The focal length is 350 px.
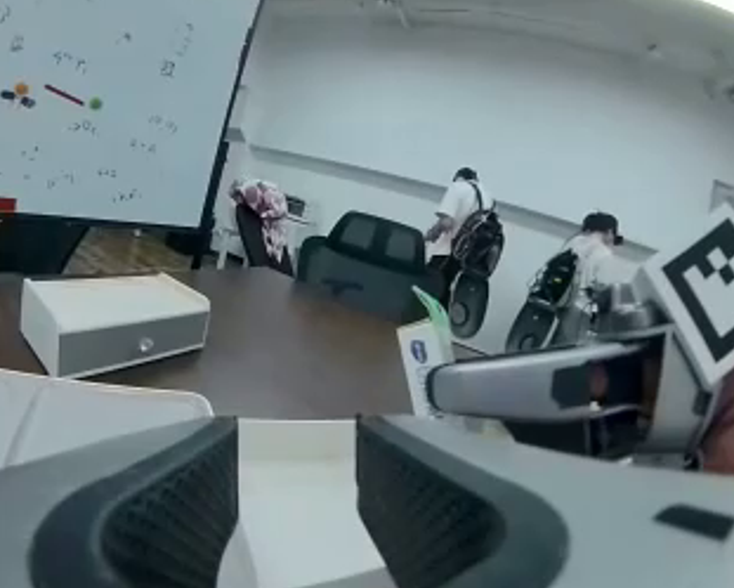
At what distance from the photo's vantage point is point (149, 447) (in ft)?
0.267

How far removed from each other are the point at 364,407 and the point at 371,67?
3.668 m

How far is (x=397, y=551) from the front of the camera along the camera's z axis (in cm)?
9.9

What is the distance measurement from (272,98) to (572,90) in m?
3.121

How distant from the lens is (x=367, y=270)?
1.282 metres

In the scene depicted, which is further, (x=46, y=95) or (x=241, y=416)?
(x=46, y=95)

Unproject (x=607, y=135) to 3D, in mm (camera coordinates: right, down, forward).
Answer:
(2194, -1299, 2788)

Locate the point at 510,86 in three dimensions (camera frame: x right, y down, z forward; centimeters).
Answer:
(140.5, -184.9, 293.7)

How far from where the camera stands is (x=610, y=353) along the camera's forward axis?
6.40 inches

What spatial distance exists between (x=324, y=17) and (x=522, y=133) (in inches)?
98.76

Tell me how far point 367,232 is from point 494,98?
2.604 m

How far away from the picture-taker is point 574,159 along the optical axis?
290.3 centimetres

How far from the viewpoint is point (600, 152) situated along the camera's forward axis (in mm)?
2832

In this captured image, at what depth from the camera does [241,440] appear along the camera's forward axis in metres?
0.324

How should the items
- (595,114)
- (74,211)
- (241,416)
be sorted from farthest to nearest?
(595,114) > (74,211) > (241,416)

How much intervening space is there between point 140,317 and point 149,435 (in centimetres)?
40.5

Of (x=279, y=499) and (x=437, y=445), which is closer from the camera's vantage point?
(x=437, y=445)

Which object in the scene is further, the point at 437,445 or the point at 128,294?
the point at 128,294

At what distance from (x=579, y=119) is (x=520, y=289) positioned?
63.34 inches

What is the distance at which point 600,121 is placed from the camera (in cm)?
278.3

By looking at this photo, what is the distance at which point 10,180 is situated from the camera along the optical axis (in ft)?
1.671

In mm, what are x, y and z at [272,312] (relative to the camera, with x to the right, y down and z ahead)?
(-219, 48, 821)

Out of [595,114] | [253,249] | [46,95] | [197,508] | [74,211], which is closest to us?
[197,508]
